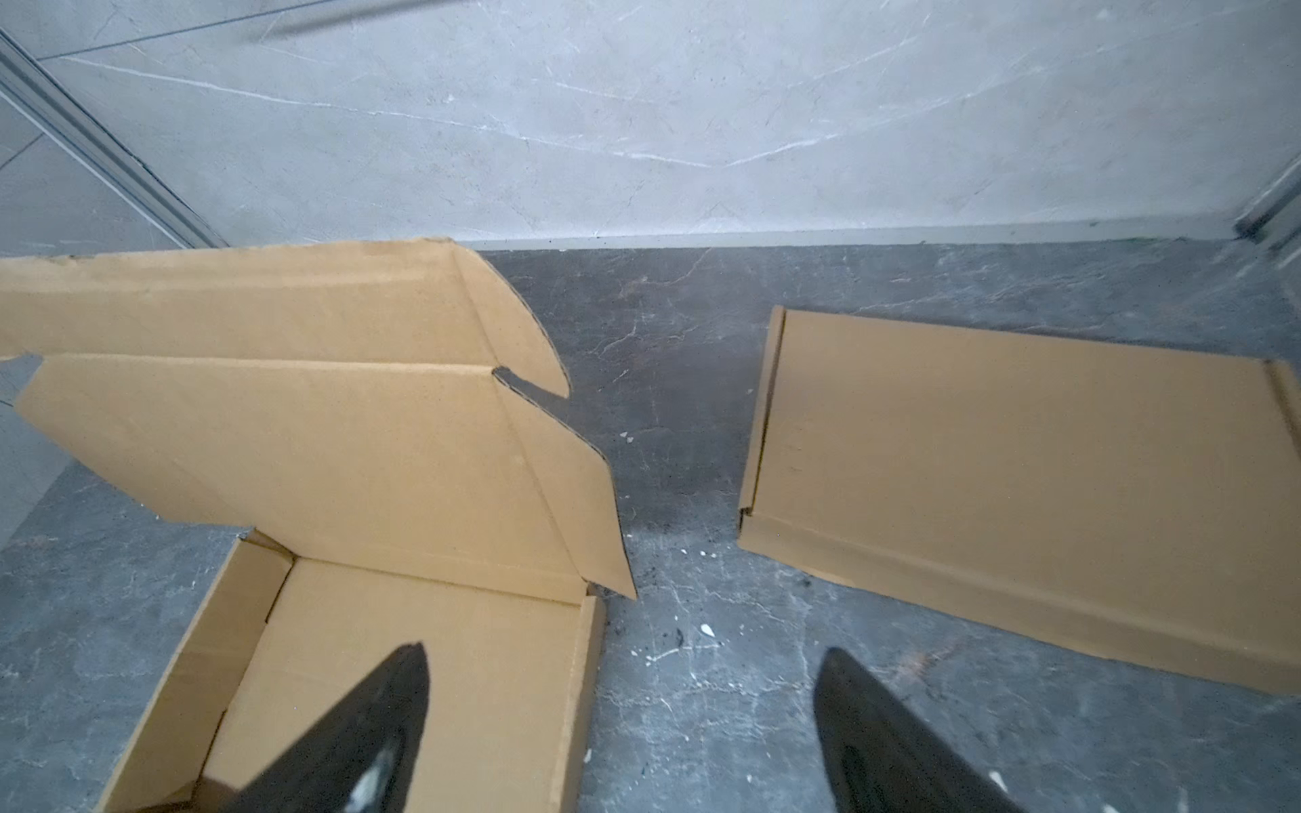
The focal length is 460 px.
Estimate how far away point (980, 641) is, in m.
0.269
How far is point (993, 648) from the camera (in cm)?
26.7
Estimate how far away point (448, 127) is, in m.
0.460
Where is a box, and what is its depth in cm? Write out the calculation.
Pixel: (1059, 489)
Edges: (1016, 631), (1050, 337)
Apparent size = sqrt((1050 - 1016)^2 + (631 - 337)^2) = 296 px
Actual size: about 17.4 cm
Depth = focal length * actual size / apparent size = 460 * 17.4 / 296 = 27.0 cm
